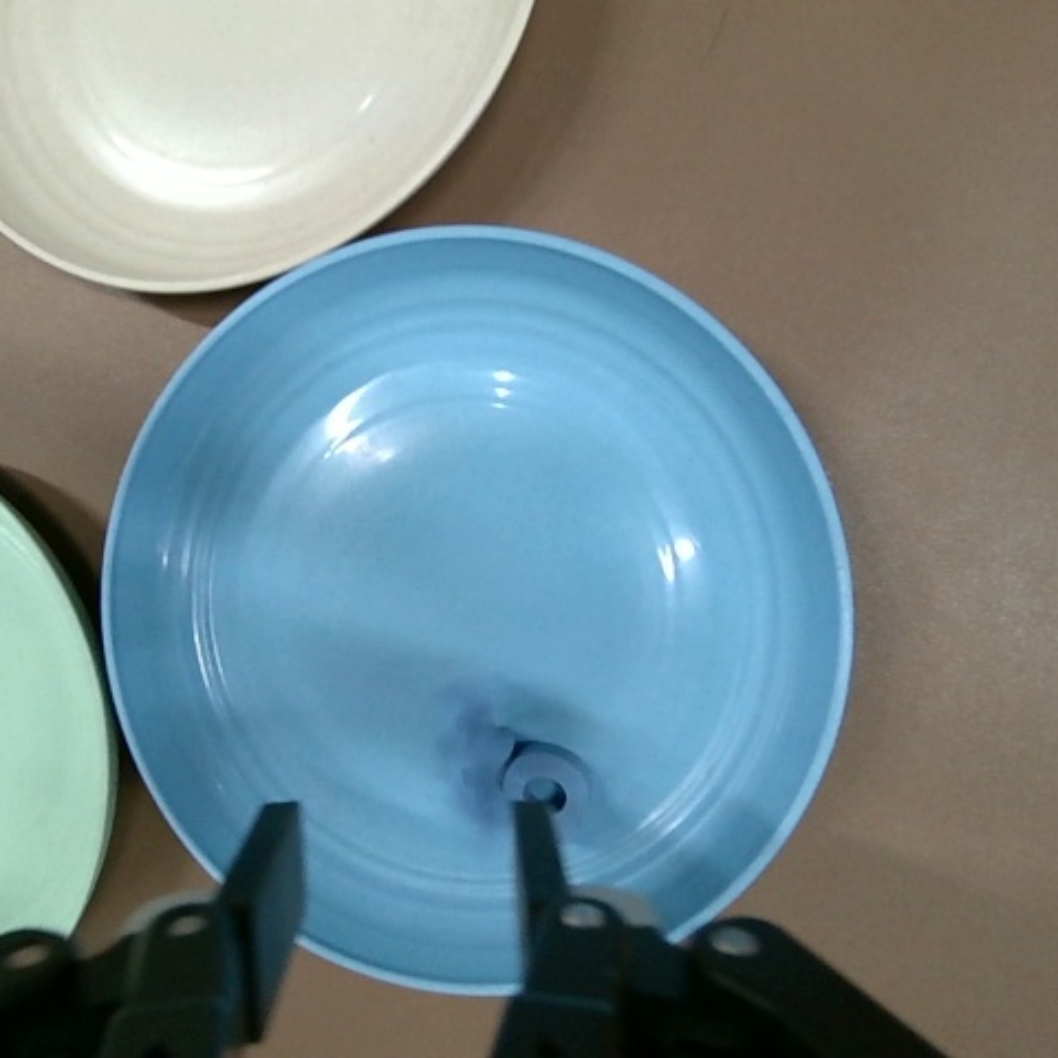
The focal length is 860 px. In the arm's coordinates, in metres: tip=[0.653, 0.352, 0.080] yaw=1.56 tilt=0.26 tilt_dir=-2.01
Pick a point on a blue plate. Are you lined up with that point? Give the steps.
Blue plate: pixel (677, 441)
Where the gripper would land: (483, 746)
Error right in the image ≈ 0.053 m
Error up in the image ≈ 0.082 m
Image right, in the arm's axes = (cos(yaw), sin(yaw)) = (cos(1.56), sin(1.56)) = (0.011, 1.000)
Image up, in the arm's axes = (-sin(yaw), cos(yaw)) = (-1.000, 0.011)
Move = error right × image right + error up × image up = 0.053 × (0.011, 1.000) + 0.082 × (-1.000, 0.011) = (-0.081, 0.054) m
Target = tip + move = (0.653, 0.352) + (-0.081, 0.054) = (0.572, 0.406) m
Distance to move = √((-0.081)² + 0.054²) = 0.097 m
Lined up (within 0.02 m)? 0.097 ≥ 0.02, so no
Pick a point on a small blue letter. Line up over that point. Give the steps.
Small blue letter: pixel (541, 776)
Where the gripper would land: (483, 746)
Error right in the image ≈ 0.017 m
Error up in the image ≈ -0.007 m
Image right, in the arm's axes = (cos(yaw), sin(yaw)) = (cos(1.56), sin(1.56)) = (0.011, 1.000)
Image up, in the arm's axes = (-sin(yaw), cos(yaw)) = (-1.000, 0.011)
Move = error right × image right + error up × image up = 0.017 × (0.011, 1.000) + (-0.007) × (-1.000, 0.011) = (0.007, 0.017) m
Target = tip + move = (0.653, 0.352) + (0.007, 0.017) = (0.660, 0.369) m
Distance to move = √(0.007² + 0.017²) = 0.018 m
Lined up before the move (within 0.02 m)? 0.018 < 0.02, so yes
